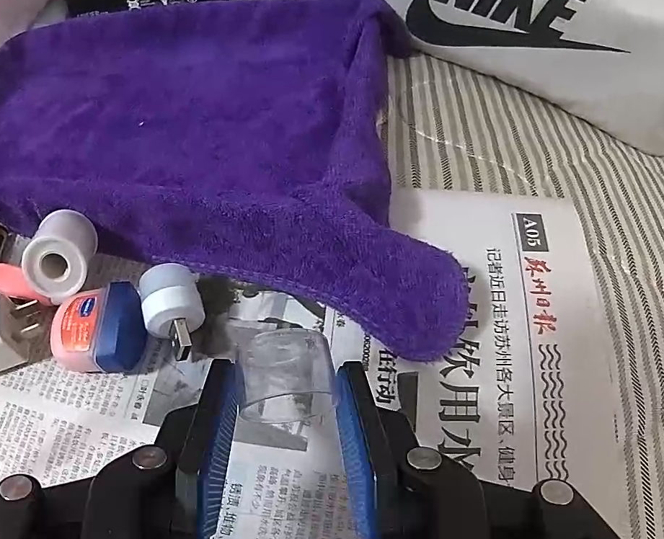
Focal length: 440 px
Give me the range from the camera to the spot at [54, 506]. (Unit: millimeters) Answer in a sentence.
The spot at [54, 506] sits 59 millimeters from the camera.
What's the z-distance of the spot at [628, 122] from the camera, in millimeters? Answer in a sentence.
From where the picture was taken, the spot at [628, 122] is about 228 millimeters away.
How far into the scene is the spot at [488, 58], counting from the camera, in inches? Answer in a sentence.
The distance between the lens and the spot at [488, 58] is 10 inches.
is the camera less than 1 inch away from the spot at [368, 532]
No.
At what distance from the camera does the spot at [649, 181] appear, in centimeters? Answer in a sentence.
The spot at [649, 181] is at a depth of 22 centimeters.
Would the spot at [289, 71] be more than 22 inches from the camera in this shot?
No.
